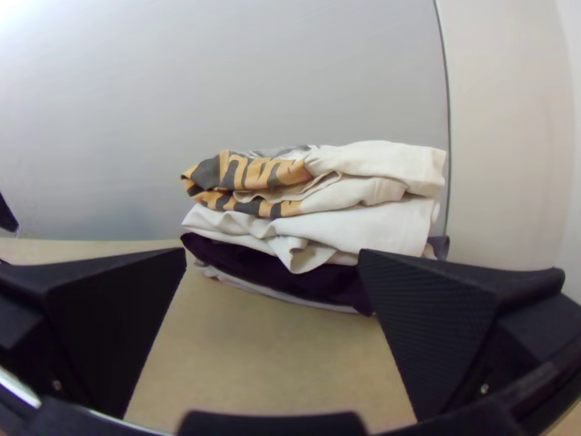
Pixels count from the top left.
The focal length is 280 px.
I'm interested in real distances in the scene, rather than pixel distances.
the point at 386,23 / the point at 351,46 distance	13.4 cm
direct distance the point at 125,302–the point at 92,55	78.4 cm
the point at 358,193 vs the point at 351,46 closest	the point at 358,193
